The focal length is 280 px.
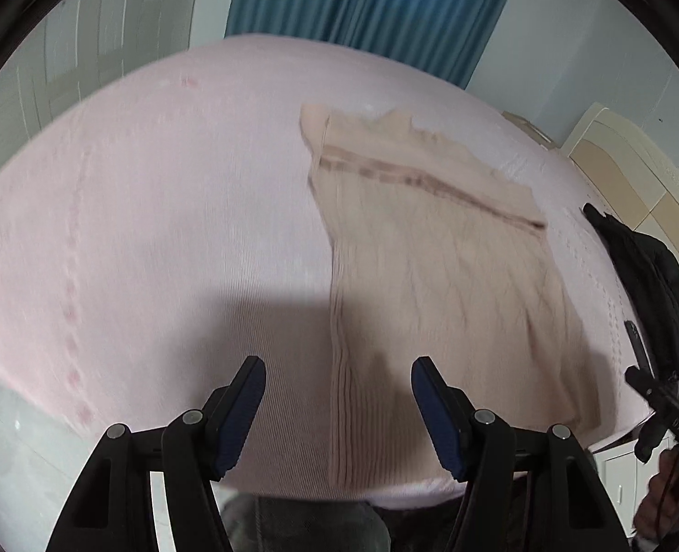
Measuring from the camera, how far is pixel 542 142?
43.99 inches

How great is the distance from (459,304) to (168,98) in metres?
0.566

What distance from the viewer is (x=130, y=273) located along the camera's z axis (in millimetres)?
171

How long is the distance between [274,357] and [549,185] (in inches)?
34.71

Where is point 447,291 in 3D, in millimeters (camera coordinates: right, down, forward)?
(96, 13, 237)

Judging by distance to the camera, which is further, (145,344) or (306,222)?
(306,222)

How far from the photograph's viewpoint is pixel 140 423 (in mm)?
117

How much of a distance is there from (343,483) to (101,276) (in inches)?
8.92

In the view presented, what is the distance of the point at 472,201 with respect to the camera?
0.349m

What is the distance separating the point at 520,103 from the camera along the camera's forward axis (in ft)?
5.558

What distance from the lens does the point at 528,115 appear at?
1.755 metres

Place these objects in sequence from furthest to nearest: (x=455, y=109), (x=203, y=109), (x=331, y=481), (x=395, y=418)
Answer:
(x=455, y=109) > (x=203, y=109) > (x=395, y=418) > (x=331, y=481)

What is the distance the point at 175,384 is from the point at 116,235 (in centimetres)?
14.7

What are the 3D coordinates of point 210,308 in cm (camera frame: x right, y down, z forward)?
(-8.7, 2.2, 17.5)

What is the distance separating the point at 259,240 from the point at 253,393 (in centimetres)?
14.9

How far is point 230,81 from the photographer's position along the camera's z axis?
0.464 meters

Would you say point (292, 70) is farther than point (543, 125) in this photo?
No

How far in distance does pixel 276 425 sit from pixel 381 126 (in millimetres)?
451

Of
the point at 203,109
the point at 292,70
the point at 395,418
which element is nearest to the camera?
the point at 395,418

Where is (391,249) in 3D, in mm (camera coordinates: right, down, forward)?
(47, -25, 251)

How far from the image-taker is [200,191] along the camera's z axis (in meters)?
0.239

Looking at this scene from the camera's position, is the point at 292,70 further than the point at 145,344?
Yes

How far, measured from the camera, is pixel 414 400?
6.76 inches
